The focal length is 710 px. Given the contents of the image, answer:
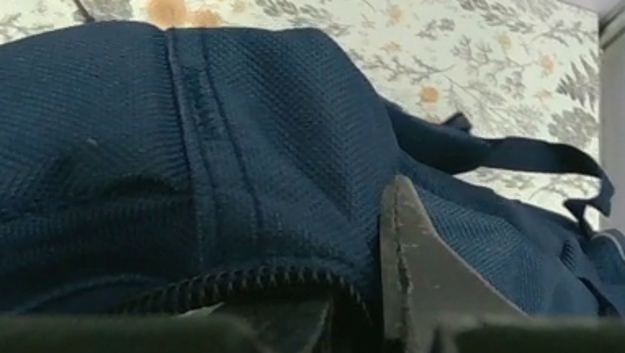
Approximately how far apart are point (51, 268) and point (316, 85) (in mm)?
53

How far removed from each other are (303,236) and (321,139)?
2.2 cm

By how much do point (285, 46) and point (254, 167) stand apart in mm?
26

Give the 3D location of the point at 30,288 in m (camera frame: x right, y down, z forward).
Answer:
(-0.044, 0.017, 0.118)

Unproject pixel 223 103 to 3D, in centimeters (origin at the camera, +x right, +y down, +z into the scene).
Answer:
(-1.5, -1.3, 12.2)

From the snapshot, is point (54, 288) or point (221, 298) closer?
point (221, 298)

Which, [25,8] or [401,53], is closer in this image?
[25,8]

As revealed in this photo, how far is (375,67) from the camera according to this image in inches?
30.05

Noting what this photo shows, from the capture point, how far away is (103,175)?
113mm

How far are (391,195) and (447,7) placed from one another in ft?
2.409

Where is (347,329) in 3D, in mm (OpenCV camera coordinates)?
(4, 15, 71)

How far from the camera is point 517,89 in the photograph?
0.798 m

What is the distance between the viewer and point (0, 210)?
0.111 meters

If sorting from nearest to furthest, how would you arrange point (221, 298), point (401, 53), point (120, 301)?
1. point (221, 298)
2. point (120, 301)
3. point (401, 53)

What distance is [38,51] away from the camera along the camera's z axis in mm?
123

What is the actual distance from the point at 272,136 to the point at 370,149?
0.020 meters

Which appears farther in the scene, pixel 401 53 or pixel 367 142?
pixel 401 53

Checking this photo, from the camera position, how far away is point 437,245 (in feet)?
0.329

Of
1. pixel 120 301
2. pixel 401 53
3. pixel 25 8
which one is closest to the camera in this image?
pixel 120 301

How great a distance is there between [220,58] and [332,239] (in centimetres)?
4.3

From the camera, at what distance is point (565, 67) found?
32.46 inches

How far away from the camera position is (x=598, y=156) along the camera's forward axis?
2.619ft

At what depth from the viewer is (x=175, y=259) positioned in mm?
117
